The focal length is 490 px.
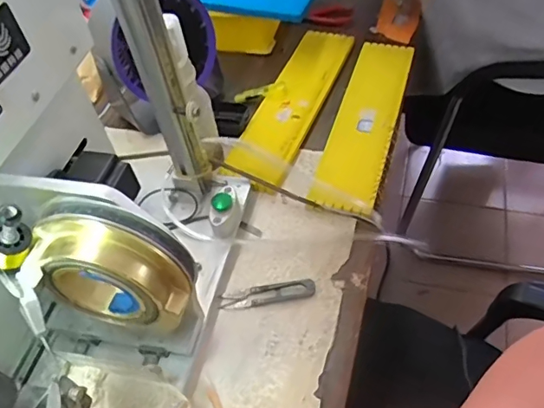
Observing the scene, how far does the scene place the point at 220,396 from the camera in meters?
0.455

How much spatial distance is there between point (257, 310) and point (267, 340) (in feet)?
0.121

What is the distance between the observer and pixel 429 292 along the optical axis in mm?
1227

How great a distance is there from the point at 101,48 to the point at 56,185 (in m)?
0.329

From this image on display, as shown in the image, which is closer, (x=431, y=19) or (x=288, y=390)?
(x=288, y=390)

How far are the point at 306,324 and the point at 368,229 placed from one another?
0.455 ft

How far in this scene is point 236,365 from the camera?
0.477 metres

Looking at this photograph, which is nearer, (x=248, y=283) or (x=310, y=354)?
(x=310, y=354)

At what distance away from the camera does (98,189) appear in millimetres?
357

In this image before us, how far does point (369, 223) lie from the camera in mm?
562

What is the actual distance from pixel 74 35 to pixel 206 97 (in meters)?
0.165

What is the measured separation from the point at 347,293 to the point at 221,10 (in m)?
0.492

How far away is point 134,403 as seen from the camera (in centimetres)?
43.8

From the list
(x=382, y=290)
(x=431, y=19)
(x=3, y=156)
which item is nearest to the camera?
(x=3, y=156)

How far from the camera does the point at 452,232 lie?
1.416 meters

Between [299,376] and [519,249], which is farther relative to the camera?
[519,249]

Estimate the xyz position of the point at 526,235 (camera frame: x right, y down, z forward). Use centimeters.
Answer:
(74.1, 9.1, 136.4)

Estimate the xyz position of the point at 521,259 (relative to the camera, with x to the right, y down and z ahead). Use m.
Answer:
(0.743, 0.165, 1.390)

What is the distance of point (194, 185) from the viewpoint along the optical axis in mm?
573

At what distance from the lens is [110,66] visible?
0.646 m

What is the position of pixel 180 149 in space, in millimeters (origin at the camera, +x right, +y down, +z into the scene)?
(-96, -56, 537)

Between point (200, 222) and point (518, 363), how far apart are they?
1.188 ft

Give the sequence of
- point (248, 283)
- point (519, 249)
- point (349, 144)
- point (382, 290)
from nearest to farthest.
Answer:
1. point (248, 283)
2. point (349, 144)
3. point (382, 290)
4. point (519, 249)
